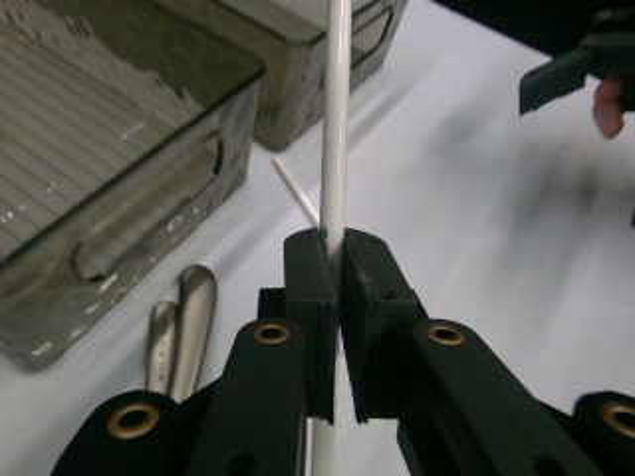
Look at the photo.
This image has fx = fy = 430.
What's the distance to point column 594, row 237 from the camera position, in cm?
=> 29.3 cm
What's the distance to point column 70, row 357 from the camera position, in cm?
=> 17.8 cm
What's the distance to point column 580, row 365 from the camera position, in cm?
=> 23.5 cm
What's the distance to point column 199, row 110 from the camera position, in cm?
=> 24.0 cm
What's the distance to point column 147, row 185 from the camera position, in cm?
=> 16.0 cm
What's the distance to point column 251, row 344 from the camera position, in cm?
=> 6.6 cm
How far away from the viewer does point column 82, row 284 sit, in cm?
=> 16.0 cm
